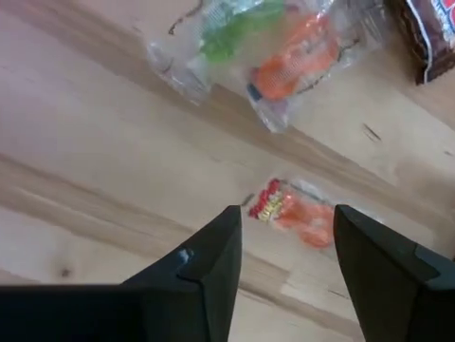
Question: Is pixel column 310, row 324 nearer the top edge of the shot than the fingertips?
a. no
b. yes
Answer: a. no

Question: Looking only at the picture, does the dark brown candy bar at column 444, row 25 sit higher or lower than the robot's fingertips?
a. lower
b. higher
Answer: b. higher

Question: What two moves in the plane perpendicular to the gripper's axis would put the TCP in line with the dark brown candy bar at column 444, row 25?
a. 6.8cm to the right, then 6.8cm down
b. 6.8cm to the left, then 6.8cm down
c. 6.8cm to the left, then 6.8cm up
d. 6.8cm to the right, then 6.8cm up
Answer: d. 6.8cm to the right, then 6.8cm up

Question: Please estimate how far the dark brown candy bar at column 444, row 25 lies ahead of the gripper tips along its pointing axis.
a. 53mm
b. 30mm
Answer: a. 53mm

